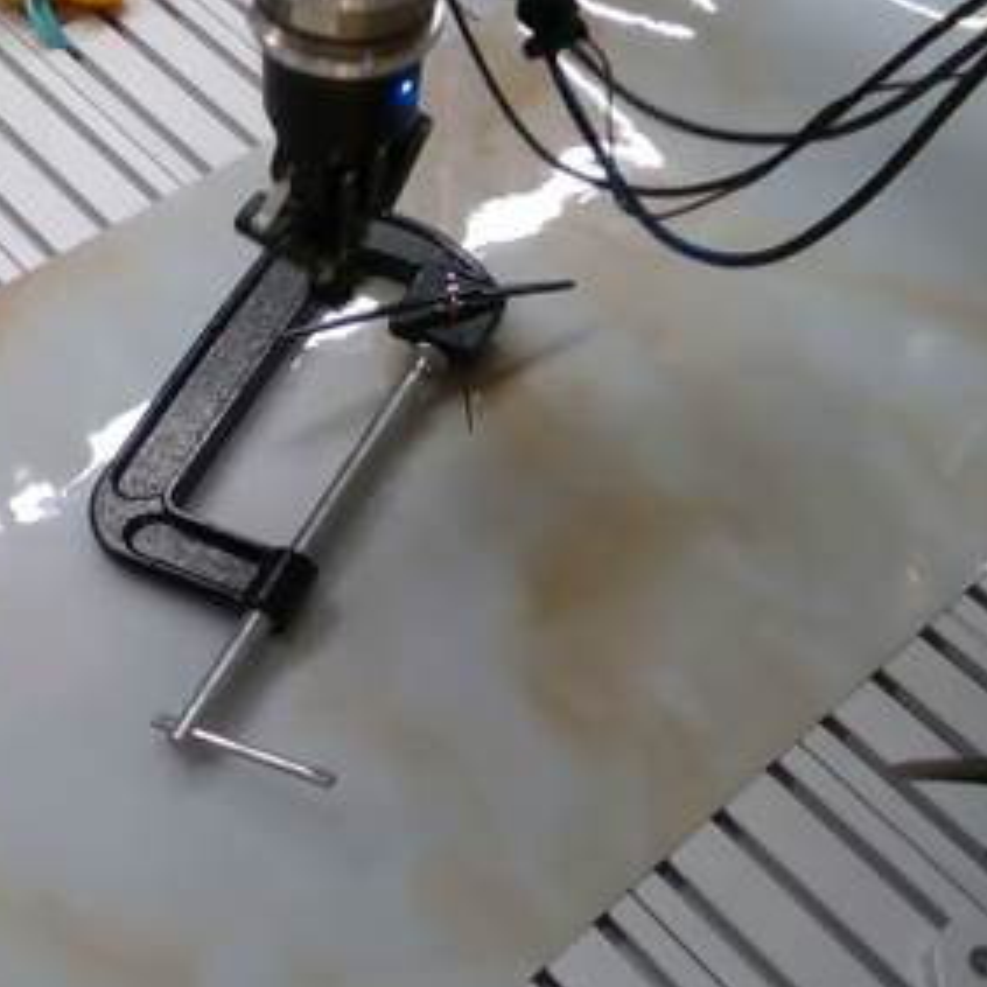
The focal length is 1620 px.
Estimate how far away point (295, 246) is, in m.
0.770
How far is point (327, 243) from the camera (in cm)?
80.2
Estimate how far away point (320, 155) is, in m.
0.748
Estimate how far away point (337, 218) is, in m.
0.783
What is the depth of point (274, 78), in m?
0.723
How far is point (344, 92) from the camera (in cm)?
71.1
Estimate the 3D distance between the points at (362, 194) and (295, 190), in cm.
5.2
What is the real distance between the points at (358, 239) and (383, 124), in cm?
9.8
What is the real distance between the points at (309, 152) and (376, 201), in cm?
6.8
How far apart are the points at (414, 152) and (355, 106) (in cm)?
10.3
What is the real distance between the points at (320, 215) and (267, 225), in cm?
4.9
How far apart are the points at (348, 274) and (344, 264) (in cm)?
1.3
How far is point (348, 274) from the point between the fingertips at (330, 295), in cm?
2.3
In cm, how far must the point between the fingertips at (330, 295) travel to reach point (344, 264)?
3.4
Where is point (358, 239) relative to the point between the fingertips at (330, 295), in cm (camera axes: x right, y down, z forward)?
1.4, -2.5, -3.5
